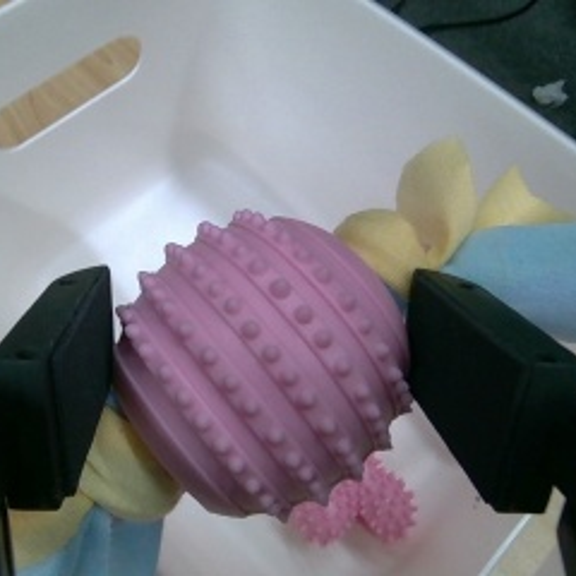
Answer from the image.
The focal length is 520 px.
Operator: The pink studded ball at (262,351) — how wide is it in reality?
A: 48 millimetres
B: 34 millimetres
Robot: A
